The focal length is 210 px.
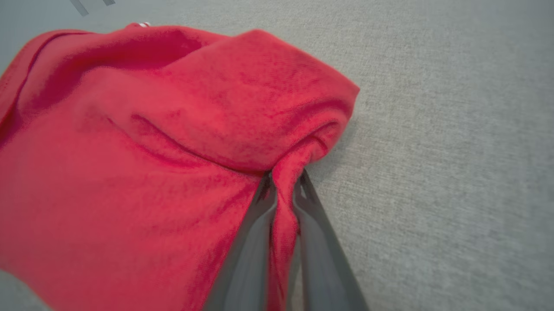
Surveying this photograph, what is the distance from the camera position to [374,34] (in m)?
0.174

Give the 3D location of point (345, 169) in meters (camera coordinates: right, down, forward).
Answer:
(0.035, 0.007, 0.110)

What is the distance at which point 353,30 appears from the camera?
18.2cm

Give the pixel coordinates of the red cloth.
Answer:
[173,130]

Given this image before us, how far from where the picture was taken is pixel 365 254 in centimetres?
8.9

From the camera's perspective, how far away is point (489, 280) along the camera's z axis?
0.252ft

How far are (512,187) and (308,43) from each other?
161mm

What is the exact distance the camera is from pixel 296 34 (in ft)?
0.628

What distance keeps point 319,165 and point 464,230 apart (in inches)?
2.67

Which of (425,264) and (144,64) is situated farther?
(144,64)

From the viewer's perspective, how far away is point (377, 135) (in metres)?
0.118

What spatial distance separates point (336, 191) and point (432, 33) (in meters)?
0.162

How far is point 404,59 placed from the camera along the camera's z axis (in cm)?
14.9

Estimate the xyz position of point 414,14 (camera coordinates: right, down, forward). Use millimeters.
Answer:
(125, -129, 187)

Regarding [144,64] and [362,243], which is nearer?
[362,243]

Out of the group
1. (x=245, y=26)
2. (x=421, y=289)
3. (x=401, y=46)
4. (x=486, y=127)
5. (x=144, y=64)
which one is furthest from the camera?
(x=245, y=26)

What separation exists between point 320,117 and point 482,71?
129mm

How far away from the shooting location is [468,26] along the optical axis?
165 millimetres
